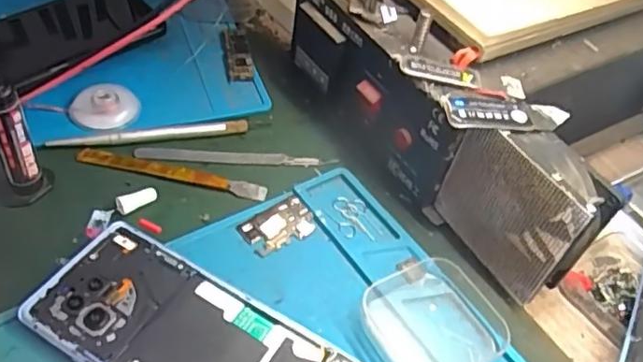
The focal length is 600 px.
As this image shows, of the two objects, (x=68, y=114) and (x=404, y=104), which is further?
(x=68, y=114)

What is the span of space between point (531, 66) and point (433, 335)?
0.166 m

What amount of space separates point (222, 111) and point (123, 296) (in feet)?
0.525

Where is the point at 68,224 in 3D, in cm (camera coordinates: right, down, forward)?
(-14.5, 2.5, 34.1)

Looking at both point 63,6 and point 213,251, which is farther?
point 63,6

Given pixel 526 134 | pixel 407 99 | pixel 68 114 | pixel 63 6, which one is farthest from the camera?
pixel 63 6

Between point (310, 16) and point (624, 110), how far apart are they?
0.792 ft

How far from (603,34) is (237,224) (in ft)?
0.856

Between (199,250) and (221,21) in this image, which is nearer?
(199,250)

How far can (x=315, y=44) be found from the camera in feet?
1.313

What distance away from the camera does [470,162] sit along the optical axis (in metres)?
0.330

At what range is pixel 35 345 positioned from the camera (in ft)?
0.941

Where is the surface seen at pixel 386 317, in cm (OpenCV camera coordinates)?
(3.4, 7.2, 31.9)

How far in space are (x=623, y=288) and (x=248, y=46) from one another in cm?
30.9

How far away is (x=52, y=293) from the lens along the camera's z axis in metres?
0.299

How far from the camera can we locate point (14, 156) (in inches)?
12.76

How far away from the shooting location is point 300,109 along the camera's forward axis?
1.401 feet

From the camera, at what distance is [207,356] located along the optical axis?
0.286 m

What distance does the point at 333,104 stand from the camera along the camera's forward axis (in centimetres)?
40.5

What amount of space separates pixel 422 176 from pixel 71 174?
0.216 metres

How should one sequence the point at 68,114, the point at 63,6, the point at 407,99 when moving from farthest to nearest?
the point at 63,6, the point at 68,114, the point at 407,99

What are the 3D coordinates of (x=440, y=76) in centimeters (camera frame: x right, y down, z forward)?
(6.6, -5.8, 33.0)

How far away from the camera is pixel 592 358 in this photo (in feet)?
1.077
